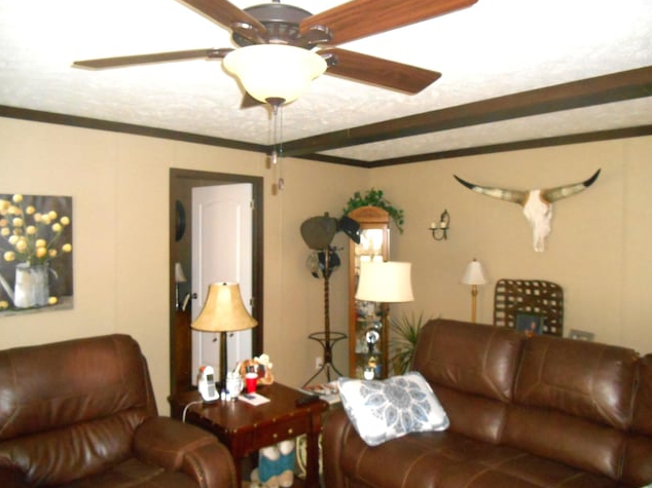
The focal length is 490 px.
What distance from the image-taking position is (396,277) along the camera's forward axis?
314 cm

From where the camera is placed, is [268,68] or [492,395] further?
[492,395]

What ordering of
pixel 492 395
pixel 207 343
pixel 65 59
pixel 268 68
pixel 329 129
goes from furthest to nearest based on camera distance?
pixel 207 343 > pixel 329 129 > pixel 492 395 > pixel 65 59 > pixel 268 68

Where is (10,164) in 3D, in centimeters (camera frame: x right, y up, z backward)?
(-197, 50, -306)

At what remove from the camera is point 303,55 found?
1.33 m

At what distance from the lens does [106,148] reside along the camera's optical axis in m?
3.48

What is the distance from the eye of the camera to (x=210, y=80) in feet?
8.36

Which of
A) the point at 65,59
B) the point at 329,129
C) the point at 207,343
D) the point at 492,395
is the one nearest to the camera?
the point at 65,59

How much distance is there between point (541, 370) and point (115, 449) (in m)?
2.28

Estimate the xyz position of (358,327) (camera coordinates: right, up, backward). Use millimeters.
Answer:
(331, -850, -4985)

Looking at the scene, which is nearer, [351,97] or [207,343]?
[351,97]

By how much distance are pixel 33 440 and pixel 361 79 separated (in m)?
2.23

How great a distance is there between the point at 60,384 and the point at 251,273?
6.89 ft

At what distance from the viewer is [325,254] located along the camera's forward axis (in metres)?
4.72

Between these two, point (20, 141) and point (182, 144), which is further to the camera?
point (182, 144)

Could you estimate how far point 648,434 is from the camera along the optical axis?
2.25m

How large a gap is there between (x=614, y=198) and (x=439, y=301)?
71.6 inches

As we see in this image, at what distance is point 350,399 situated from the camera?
272cm

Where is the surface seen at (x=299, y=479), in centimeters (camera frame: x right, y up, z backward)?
(-17, -157, -327)

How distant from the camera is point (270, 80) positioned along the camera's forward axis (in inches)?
53.6

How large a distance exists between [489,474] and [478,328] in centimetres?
91

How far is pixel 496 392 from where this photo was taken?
9.02 feet

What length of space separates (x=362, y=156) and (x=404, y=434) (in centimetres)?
311
